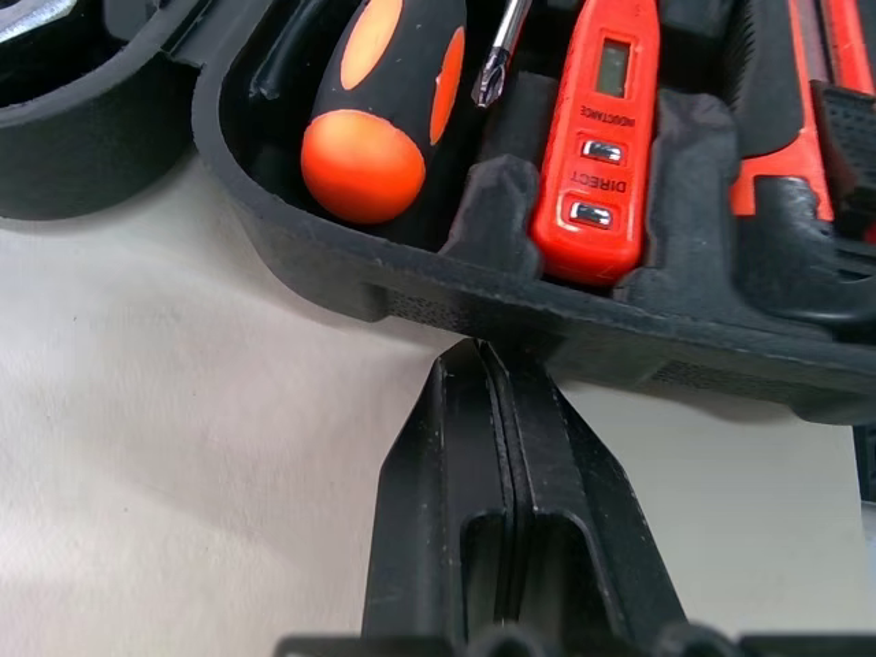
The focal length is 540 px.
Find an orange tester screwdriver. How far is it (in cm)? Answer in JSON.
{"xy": [390, 82], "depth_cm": 8.9}
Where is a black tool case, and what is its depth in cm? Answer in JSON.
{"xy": [99, 112], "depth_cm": 8.8}
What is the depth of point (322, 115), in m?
0.09
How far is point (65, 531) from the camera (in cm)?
8.5
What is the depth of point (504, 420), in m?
0.07
